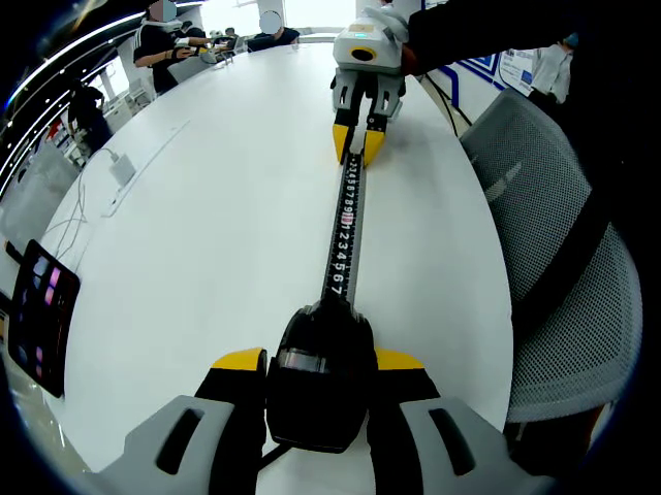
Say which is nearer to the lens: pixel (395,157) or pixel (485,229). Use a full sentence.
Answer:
In the depth comparison of pixel (395,157) and pixel (485,229), the closer one is pixel (485,229).
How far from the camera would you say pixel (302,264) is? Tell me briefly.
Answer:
The picture puts pixel (302,264) at a depth of 0.197 meters.
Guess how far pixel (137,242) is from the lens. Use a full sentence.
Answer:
From where the picture was taken, pixel (137,242) is about 0.214 meters away.
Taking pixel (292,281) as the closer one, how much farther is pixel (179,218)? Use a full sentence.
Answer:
Pixel (179,218) sits deeper in the scene than pixel (292,281), by 0.041 meters.
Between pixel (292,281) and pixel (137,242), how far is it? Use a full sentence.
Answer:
In the real scene, pixel (137,242) and pixel (292,281) are separated by 0.226 meters, point to point.
